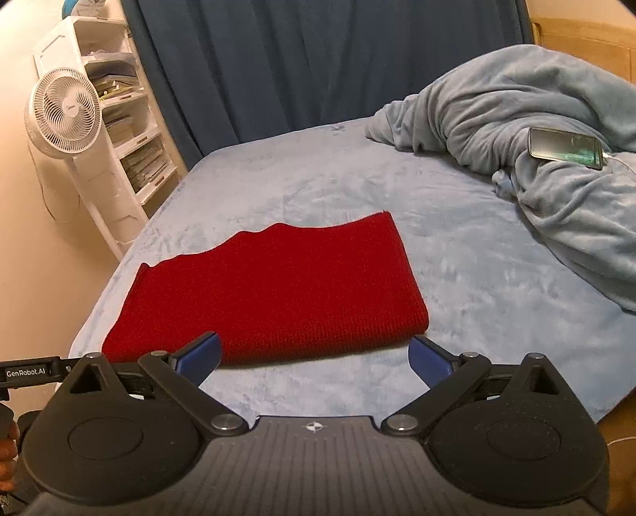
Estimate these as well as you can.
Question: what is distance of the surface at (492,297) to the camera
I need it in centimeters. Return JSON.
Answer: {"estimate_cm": 39.5}

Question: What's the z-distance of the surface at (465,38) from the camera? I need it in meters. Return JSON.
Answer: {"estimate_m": 1.058}

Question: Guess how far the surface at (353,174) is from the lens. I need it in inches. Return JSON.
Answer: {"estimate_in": 33.4}

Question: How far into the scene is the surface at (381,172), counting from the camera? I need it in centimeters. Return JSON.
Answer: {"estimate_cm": 81.9}

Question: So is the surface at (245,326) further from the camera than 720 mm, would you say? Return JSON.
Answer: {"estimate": false}

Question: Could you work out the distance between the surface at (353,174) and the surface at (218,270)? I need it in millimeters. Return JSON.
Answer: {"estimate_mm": 513}

